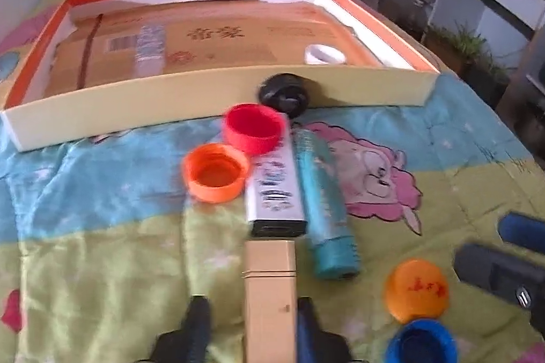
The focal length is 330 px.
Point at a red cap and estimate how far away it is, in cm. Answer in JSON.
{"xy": [253, 127], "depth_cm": 16.5}
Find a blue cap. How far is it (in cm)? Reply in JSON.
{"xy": [420, 352], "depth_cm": 11.8}
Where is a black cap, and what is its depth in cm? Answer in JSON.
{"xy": [285, 93], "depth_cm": 17.9}
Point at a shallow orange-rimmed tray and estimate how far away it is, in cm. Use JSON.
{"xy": [207, 97], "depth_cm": 17.9}
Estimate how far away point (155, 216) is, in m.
0.15
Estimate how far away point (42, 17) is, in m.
0.30
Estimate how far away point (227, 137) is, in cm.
15.8
